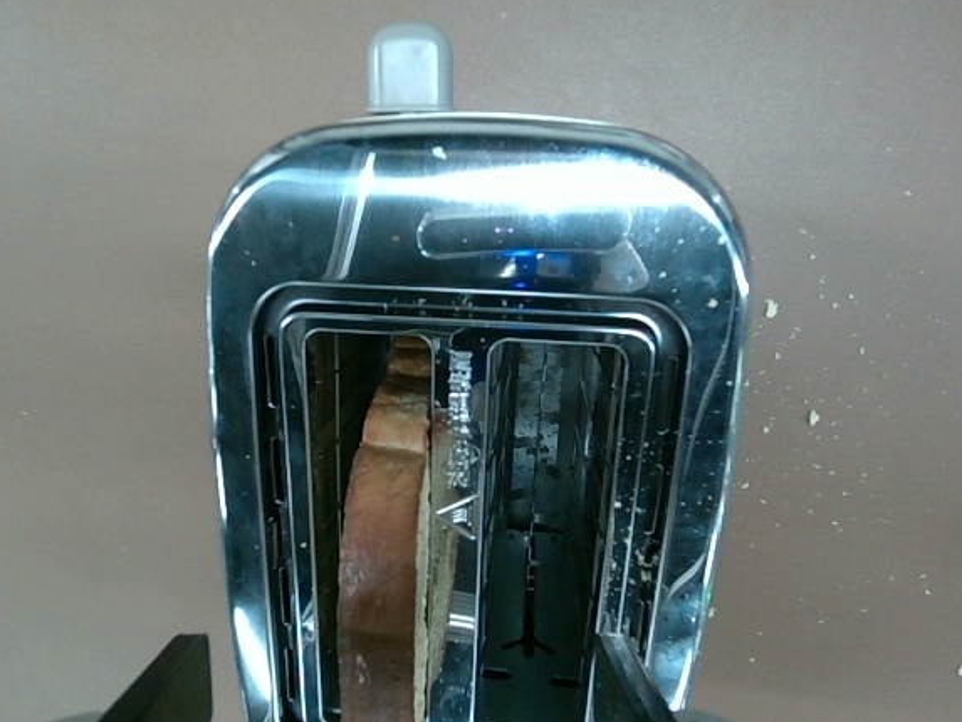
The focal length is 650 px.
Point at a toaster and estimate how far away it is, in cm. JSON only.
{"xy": [561, 259], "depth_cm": 16.3}
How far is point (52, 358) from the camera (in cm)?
39.8
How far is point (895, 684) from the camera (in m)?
0.39
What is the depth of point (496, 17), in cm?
31.1
